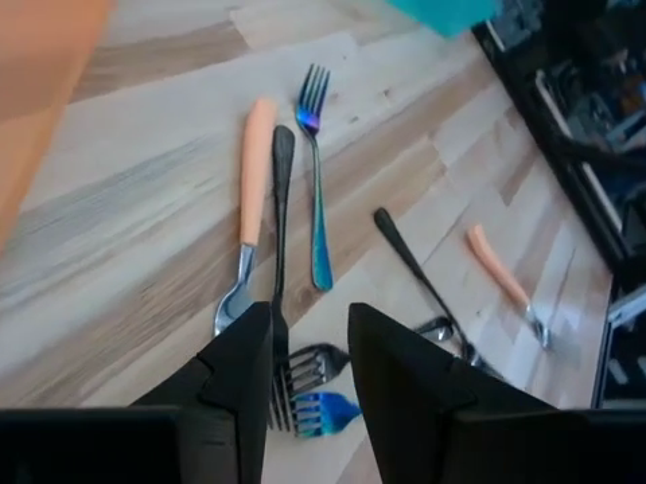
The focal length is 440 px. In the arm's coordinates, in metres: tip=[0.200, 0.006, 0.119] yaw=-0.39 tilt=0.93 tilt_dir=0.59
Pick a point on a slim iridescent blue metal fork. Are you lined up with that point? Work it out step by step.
Slim iridescent blue metal fork: pixel (312, 94)
Going straight down, the gripper lands at: (130, 368)
Offset right in the image ≈ 0.119 m
Offset up in the image ≈ 0.220 m
Image right, in the arm's axes = (cos(yaw), sin(yaw)) = (cos(-0.39), sin(-0.39)) = (0.925, -0.380)
Image up, in the arm's axes = (-sin(yaw), cos(yaw)) = (0.380, 0.925)
Move = offset right × image right + offset up × image up = 0.119 × (0.925, -0.380) + 0.220 × (0.380, 0.925) = (0.194, 0.158) m
Goal = tip + move = (0.200, 0.006) + (0.194, 0.158) = (0.394, 0.164) m
Distance to move = √(0.194² + 0.158²) = 0.250 m
Lined up (within 0.02 m)? 0.250 ≥ 0.02, so no
